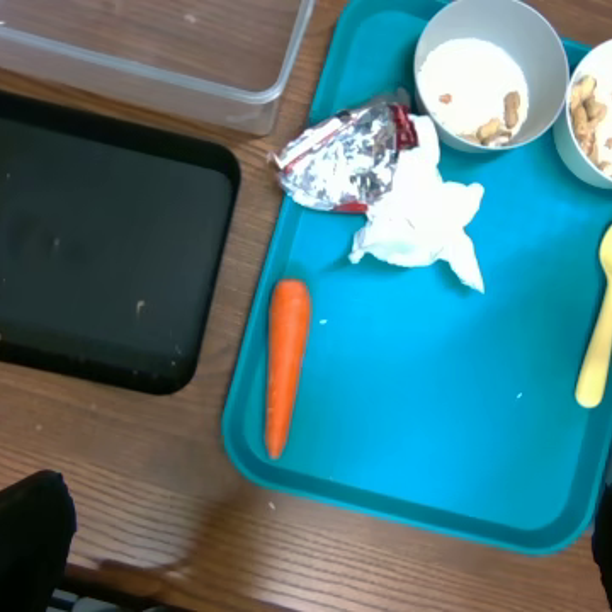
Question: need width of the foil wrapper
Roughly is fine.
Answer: 68 millimeters.

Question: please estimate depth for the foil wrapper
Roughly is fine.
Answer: 413 millimeters.

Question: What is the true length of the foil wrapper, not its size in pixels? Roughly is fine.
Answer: 105 millimeters.

